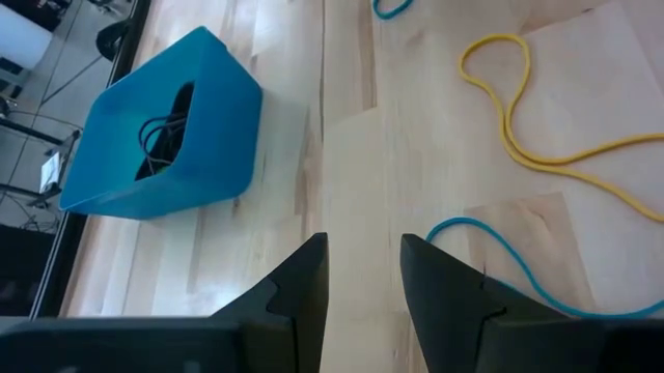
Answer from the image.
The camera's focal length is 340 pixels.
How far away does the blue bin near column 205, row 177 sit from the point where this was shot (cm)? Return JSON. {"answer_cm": 23.4}
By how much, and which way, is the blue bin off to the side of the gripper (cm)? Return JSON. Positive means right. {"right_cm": -10.1}
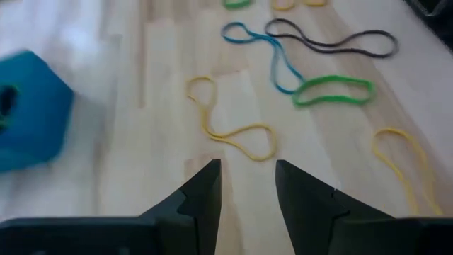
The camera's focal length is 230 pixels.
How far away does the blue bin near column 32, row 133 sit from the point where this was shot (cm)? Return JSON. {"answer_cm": 24.2}
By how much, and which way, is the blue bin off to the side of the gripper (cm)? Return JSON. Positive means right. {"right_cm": -22.0}
